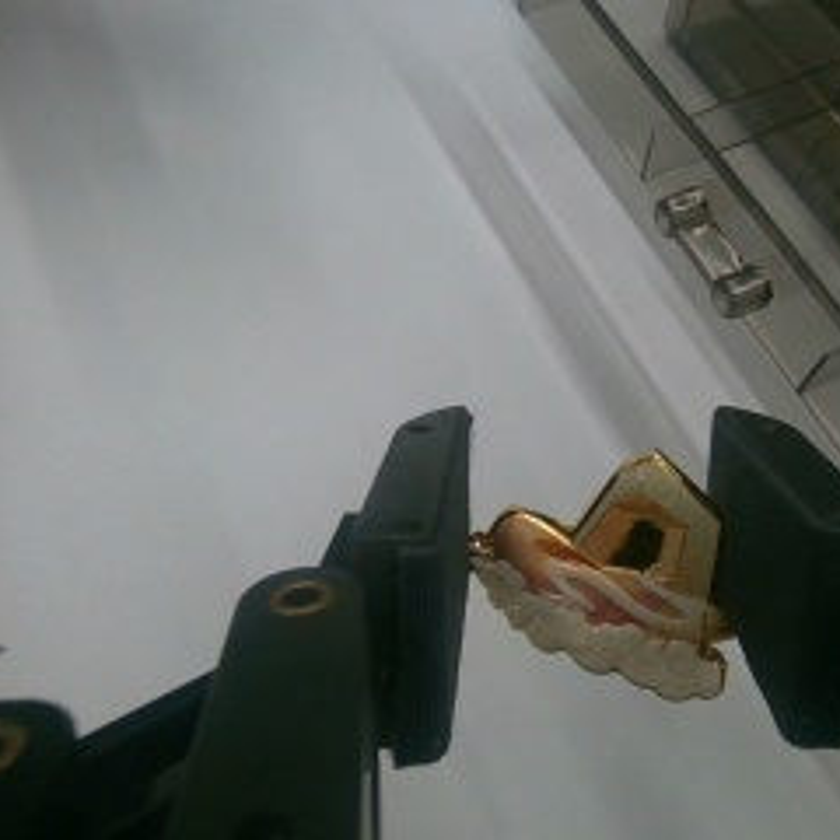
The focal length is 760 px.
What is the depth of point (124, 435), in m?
0.192
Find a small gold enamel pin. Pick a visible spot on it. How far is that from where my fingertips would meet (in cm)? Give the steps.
Where the fingertips would meet: at (567, 464), depth: about 11.2 cm
Small gold enamel pin: at (596, 586), depth: about 8.3 cm
Forward = object depth - fingertip depth = 8.3 - 11.2 = -2.9 cm
Right of the fingertips: about 0.1 cm
Down from the fingertips: about 1.2 cm
Distance = sqrt(forward^2 + right^2 + down^2) = sqrt((-2.9)^2 + 0.1^2 + 1.2^2) = 3.1 cm
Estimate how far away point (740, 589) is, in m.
0.082
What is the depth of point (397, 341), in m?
0.212
